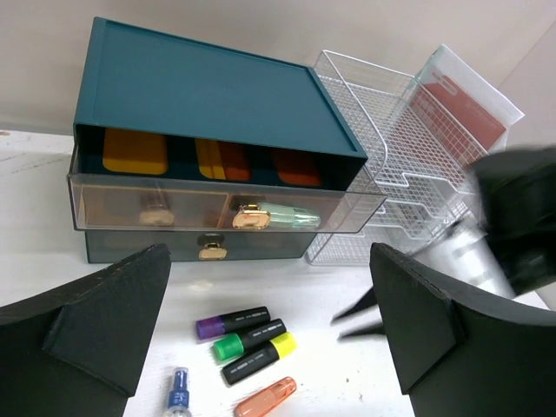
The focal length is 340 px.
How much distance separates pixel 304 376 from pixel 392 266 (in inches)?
15.44

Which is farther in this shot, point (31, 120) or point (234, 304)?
point (31, 120)

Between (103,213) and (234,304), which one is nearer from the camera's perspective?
(103,213)

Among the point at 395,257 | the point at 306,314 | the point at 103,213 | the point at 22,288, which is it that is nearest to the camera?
the point at 395,257

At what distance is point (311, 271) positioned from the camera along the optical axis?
22.88 inches

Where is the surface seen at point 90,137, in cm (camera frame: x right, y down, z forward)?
(-21.6, -8.6, 38.5)

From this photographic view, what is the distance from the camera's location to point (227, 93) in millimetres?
421

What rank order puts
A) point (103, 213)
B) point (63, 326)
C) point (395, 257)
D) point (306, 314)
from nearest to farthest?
1. point (63, 326)
2. point (395, 257)
3. point (103, 213)
4. point (306, 314)

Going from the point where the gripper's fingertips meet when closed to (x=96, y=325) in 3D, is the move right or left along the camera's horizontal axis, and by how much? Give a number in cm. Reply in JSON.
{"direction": "left", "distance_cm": 4.4}

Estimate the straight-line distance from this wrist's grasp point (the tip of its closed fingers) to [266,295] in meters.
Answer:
0.385

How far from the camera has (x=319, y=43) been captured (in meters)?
0.635

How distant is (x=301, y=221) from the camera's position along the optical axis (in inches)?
15.98

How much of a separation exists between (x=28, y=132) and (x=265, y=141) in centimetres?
45.8

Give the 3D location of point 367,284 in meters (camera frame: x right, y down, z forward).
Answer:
(0.156, 0.127, 0.606)

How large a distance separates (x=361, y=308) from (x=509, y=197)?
15.6cm

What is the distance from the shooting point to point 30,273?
1.384 ft

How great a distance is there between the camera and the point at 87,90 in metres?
0.331

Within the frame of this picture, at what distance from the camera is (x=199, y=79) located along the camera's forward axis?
42.0 cm

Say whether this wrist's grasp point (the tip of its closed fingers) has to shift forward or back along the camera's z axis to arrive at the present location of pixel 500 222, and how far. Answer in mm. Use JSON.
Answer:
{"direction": "forward", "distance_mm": 110}

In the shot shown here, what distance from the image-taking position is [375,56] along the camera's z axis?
2.260 feet

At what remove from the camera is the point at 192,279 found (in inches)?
19.44

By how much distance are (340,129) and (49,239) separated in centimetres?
42.5

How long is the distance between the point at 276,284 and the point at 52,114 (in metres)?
0.499

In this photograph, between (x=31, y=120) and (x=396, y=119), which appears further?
(x=396, y=119)

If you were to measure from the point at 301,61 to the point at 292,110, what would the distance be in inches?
10.28

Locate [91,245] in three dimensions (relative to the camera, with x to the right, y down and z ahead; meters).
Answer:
(-0.236, 0.040, 0.421)

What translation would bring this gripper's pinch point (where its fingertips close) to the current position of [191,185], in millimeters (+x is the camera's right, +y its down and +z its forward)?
(-78, -43, 172)
